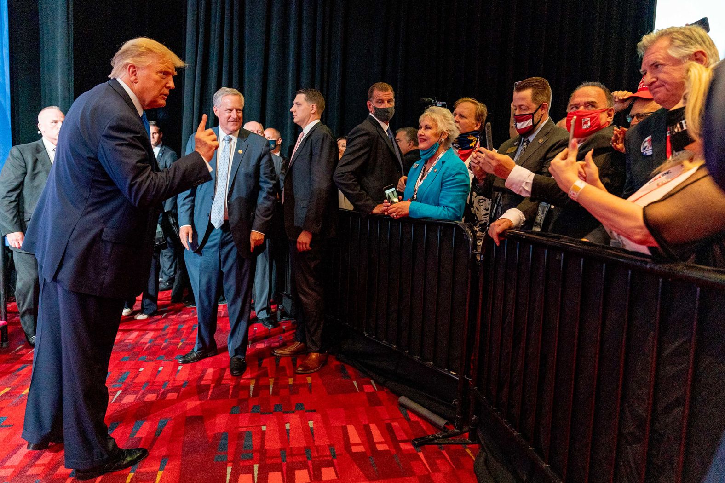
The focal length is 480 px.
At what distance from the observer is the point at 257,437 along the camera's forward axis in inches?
94.0

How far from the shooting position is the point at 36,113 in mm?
5062

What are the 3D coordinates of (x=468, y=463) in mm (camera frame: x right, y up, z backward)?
(486, -1021, -2213)

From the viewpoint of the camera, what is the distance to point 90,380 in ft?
6.61

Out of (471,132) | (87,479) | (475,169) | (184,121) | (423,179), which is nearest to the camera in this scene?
(87,479)

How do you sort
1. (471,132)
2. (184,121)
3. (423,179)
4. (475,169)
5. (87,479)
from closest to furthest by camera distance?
1. (87,479)
2. (475,169)
3. (423,179)
4. (471,132)
5. (184,121)

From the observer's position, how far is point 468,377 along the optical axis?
2.48 metres

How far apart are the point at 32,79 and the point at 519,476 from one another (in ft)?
19.0

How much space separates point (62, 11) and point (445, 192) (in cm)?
454

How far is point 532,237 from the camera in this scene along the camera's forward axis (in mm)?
1860

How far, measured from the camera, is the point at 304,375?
10.6ft

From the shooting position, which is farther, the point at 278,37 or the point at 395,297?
the point at 278,37

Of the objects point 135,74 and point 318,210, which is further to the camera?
point 318,210

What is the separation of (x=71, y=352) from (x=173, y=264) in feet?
12.2

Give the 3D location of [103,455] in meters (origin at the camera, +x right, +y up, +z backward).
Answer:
(-1.09, -0.90, -2.03)

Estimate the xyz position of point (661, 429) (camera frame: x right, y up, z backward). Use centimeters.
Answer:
(76, -48, -123)

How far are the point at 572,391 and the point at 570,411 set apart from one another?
0.07 metres

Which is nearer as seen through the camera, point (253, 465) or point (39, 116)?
point (253, 465)

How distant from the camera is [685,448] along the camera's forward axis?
44.9 inches

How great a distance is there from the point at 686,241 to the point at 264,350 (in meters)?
3.09

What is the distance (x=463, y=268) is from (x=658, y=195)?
4.29 feet

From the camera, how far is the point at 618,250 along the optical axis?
144cm

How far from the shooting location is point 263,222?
10.9 ft
